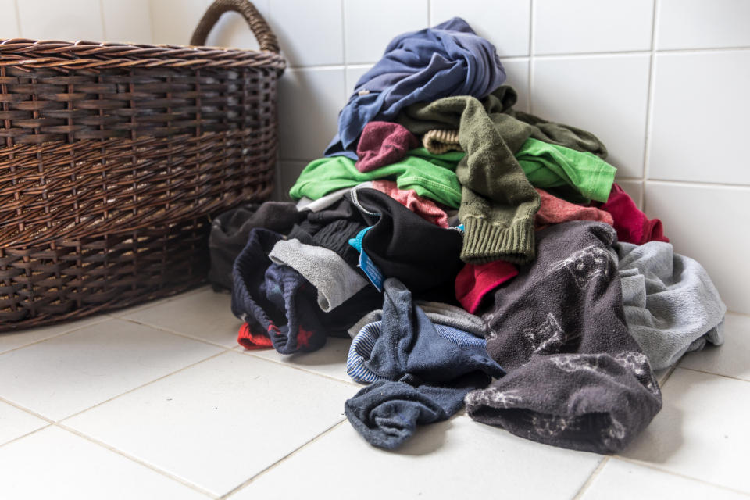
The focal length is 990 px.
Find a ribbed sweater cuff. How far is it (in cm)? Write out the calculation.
Pixel: (498, 241)
Edge pixels: (463, 241), (533, 241)
Apparent span = 533 - 463 = 70 px
Physical span ~ 9.3 cm
Depth = focal length * physical span / apparent span = 990 * 9.3 / 70 = 131.5 cm
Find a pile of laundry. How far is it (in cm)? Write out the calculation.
Pixel: (467, 260)
Edge pixels: (295, 186), (717, 342)
Apparent span = sqrt((717 - 295)**2 + (342 - 186)**2) = 450 px
Physical span ~ 61.4 cm
Depth = focal length * physical span / apparent span = 990 * 61.4 / 450 = 135.1 cm
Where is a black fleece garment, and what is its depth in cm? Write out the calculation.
Pixel: (409, 246)
Edge pixels: (351, 191), (455, 299)
Apparent span = sqrt((455 - 351)**2 + (299 - 191)**2) = 150 px
Physical span ~ 20.6 cm
Depth = focal length * physical span / apparent span = 990 * 20.6 / 150 = 136.0 cm
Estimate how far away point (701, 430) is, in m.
1.150
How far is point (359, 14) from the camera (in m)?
1.695
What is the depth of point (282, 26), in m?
1.813
